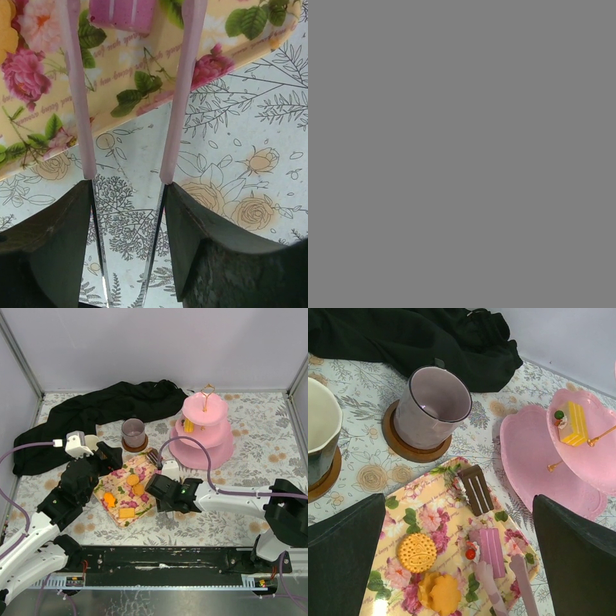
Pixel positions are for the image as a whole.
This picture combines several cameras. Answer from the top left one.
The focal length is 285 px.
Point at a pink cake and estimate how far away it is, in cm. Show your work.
Position in the image: (124, 10)
Edge pixels: (89, 13), (153, 13)
Apparent size = 153 - 89 = 64 px
True size ≈ 3.1 cm
Depth = focal length * true size / apparent size = 285 * 3.1 / 64 = 13.8 cm
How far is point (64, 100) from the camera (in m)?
0.182
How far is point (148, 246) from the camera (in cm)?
21.3
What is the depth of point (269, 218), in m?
0.199
